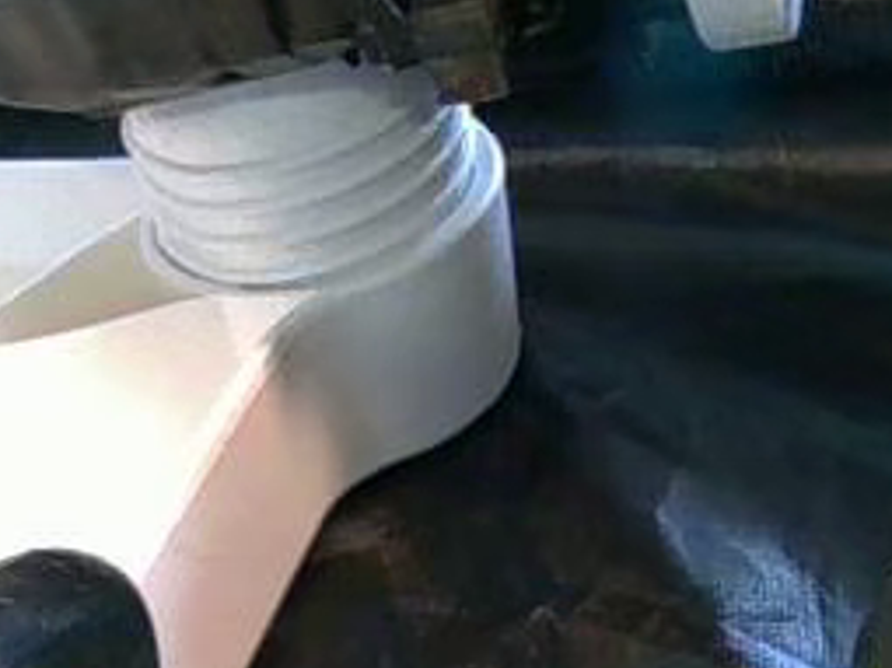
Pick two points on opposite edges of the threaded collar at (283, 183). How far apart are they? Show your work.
Actual span: about 4.5 cm
Edge pixels: (156, 210), (474, 143)
Span in pixels = sqrt((474 - 156)^2 + (210 - 143)^2) = 325 px
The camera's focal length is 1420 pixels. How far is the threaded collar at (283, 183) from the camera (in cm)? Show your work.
Distance = focal length * actual span / span in pixels = 1420 * 4.5 / 325 = 19.7 cm
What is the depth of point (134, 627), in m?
0.097
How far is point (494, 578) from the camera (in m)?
0.191
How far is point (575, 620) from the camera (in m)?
0.182
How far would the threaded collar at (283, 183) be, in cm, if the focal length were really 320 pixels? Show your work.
Distance = focal length * actual span / span in pixels = 320 * 4.5 / 325 = 4.4 cm
